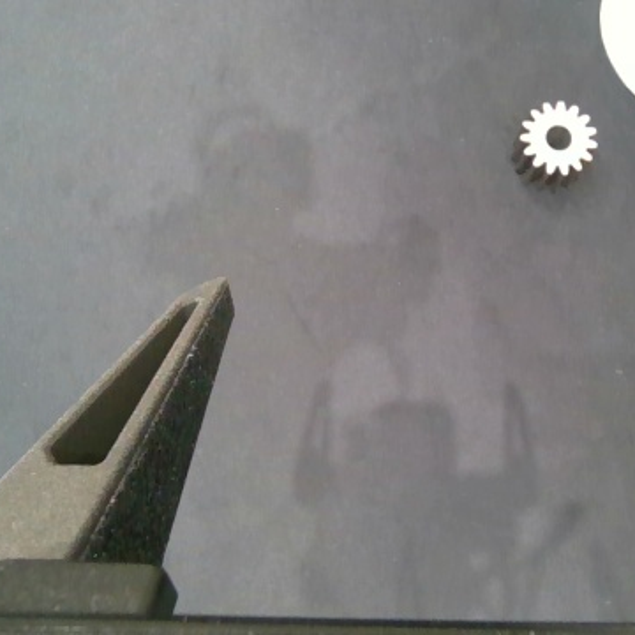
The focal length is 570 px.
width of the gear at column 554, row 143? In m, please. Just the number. 0.041
